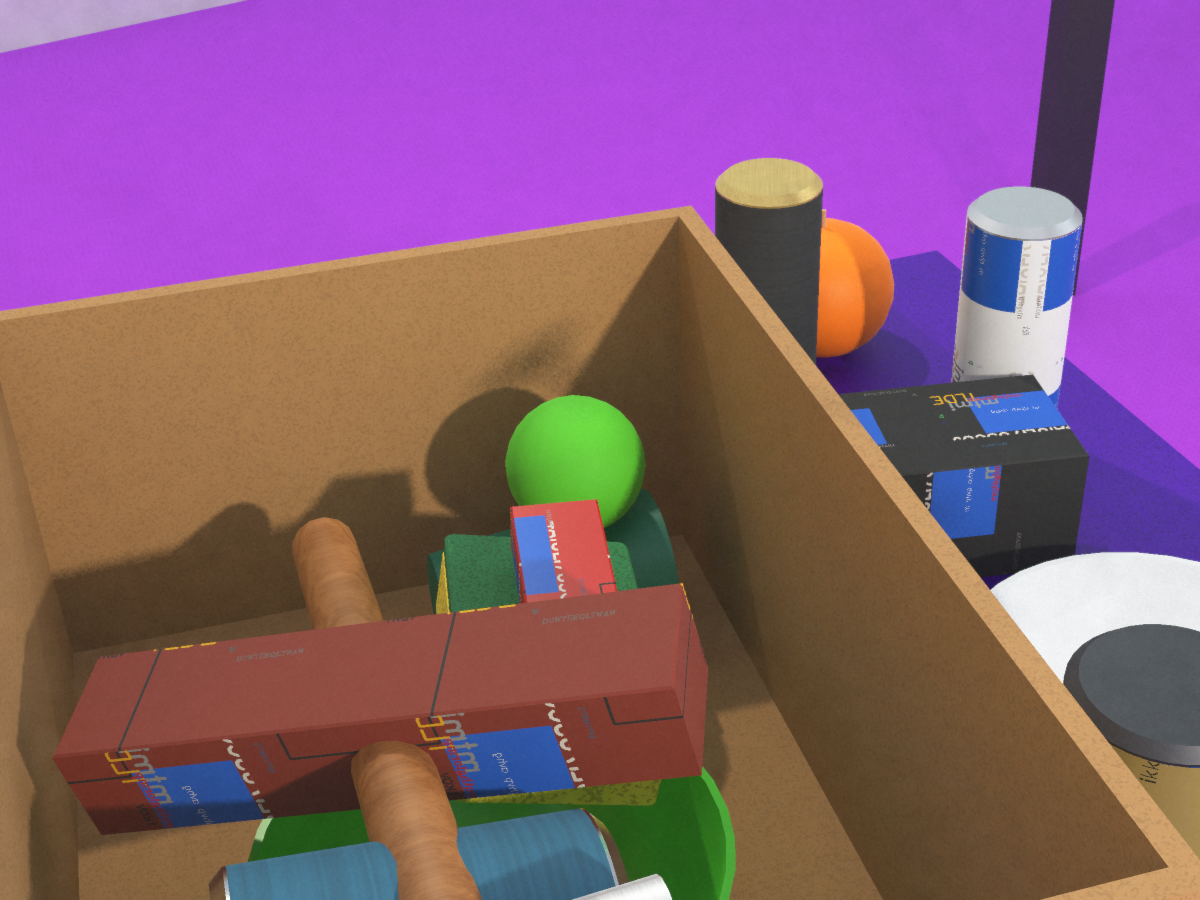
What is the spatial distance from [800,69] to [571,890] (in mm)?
2856

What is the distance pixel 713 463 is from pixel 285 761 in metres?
0.275

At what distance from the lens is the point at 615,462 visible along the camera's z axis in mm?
667

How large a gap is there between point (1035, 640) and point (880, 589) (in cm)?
18.6

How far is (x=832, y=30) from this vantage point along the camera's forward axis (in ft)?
10.919

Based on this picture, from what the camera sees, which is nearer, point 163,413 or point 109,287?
point 163,413

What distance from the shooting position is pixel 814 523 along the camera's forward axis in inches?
24.25

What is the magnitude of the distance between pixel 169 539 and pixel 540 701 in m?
0.297

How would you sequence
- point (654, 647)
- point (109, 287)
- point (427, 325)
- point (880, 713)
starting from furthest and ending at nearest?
point (109, 287), point (427, 325), point (880, 713), point (654, 647)

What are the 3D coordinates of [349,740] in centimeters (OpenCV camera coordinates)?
(-7.5, 8.7, 50.8)

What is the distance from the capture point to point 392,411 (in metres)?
0.729

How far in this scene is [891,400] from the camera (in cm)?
79.0

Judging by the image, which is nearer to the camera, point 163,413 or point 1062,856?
point 1062,856

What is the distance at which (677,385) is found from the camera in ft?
2.501

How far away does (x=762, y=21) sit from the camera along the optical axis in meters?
3.386

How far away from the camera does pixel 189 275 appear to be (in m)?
2.534

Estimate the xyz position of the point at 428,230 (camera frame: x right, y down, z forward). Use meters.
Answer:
(-0.267, -0.342, 2.635)
